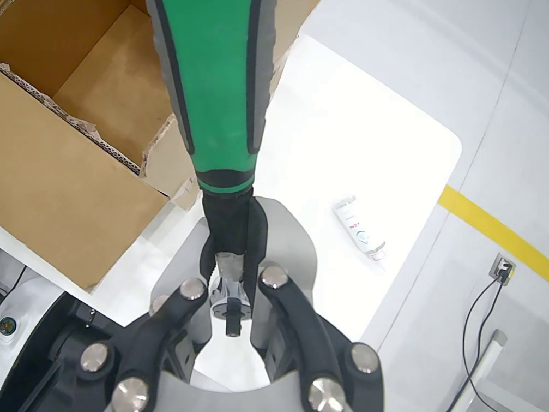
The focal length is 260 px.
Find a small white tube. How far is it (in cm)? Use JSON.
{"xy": [359, 231], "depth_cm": 42.3}
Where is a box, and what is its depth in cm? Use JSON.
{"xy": [10, 152], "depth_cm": 26.1}
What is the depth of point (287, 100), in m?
0.459
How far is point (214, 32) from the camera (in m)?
0.064
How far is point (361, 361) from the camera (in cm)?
7.1
